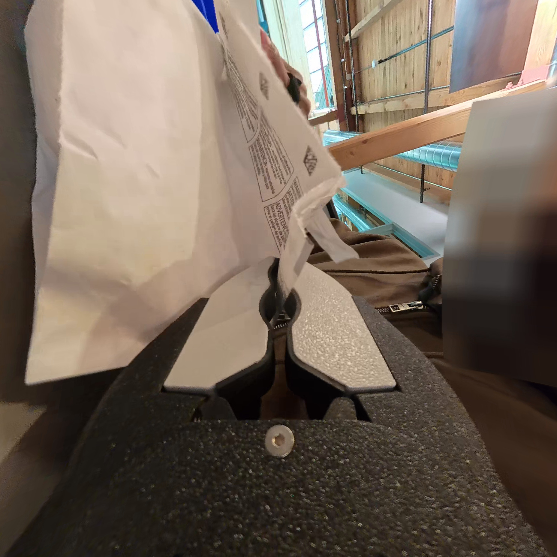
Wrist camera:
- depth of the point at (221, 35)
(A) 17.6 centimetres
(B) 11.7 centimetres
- (B)
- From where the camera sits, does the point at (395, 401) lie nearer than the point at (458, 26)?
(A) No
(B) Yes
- (B)
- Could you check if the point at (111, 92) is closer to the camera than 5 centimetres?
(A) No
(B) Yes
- (A)
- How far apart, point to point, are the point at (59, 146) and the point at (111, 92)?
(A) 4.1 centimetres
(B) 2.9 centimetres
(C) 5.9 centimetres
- (B)
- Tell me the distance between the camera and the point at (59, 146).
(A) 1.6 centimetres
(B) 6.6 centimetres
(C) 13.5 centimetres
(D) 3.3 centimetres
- (B)
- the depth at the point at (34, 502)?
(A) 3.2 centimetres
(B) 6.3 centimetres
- (B)
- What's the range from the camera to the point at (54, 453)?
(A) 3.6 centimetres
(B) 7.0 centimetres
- (B)
